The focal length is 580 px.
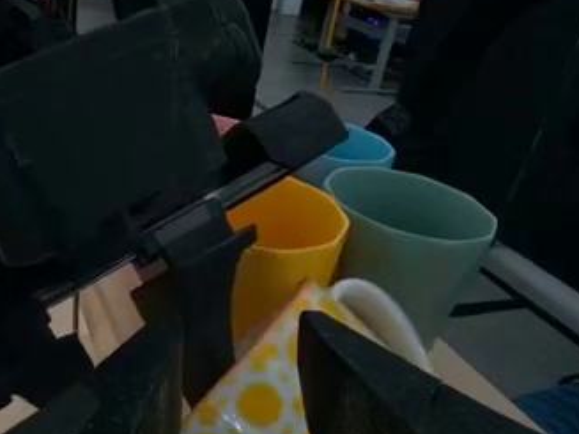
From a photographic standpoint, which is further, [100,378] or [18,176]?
[18,176]

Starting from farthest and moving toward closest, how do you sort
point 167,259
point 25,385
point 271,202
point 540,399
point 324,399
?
point 540,399 > point 271,202 > point 167,259 > point 25,385 > point 324,399

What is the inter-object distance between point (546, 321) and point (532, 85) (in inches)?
39.44

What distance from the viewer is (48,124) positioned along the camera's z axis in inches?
4.25

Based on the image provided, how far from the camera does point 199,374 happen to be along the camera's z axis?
0.18 metres

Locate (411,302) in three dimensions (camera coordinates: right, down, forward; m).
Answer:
(0.058, 0.042, 0.294)

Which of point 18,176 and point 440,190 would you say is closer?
point 18,176

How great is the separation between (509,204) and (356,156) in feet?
8.58

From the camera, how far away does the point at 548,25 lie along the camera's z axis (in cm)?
257.7

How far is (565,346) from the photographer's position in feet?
7.88

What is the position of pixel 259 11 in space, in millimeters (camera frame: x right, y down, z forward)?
(-35, -219, 625)

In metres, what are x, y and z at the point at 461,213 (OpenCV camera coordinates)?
(0.093, -0.001, 0.337)

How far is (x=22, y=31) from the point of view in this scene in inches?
6.03

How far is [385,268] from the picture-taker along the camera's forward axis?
0.936ft

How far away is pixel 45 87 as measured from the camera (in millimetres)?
106

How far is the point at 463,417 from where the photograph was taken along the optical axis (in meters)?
0.07

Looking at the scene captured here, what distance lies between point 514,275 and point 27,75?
288.5 centimetres

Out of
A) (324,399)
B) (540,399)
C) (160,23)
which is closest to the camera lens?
(324,399)

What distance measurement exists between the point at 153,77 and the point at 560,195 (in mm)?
2790

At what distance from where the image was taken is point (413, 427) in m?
0.07

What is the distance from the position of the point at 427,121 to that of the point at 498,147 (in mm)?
2184

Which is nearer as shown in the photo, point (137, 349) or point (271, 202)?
point (137, 349)

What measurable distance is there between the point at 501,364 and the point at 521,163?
0.99m
